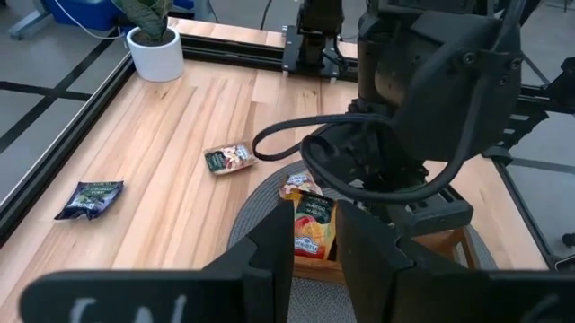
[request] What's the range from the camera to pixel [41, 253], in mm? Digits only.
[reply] 346
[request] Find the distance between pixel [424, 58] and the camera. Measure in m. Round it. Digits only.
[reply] 0.16
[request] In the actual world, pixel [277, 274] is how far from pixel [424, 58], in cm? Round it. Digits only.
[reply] 15
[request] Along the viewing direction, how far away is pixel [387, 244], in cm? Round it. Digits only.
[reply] 7
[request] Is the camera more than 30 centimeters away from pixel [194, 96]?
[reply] Yes
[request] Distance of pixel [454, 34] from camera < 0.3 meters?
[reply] Yes
